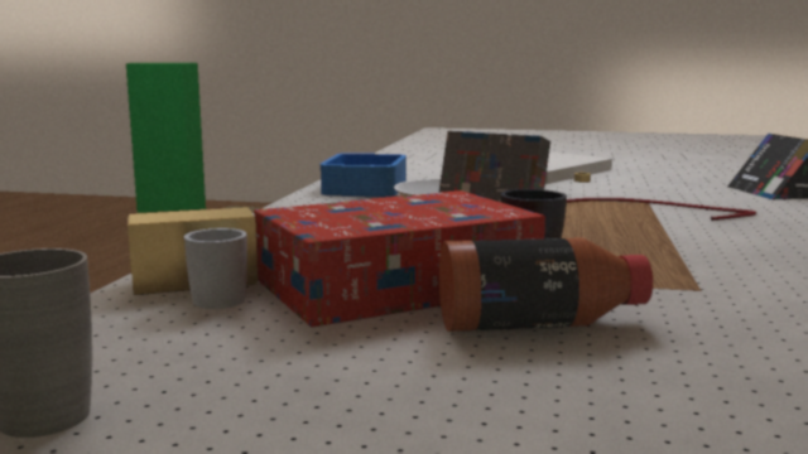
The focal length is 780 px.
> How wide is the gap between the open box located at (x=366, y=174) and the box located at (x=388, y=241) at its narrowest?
approximately 26cm
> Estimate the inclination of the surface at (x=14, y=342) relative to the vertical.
approximately 2 degrees
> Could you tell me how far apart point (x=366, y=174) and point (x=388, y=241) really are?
approximately 41cm
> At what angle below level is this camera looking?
approximately 13 degrees
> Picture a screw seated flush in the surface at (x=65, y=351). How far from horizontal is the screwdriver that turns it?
approximately 3 degrees
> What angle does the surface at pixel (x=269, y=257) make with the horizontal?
approximately 90 degrees
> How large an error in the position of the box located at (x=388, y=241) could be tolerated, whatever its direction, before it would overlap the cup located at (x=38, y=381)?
approximately 13cm
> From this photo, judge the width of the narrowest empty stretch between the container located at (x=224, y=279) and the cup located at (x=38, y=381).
approximately 13cm
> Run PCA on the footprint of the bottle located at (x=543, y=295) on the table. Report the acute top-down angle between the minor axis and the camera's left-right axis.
approximately 83 degrees
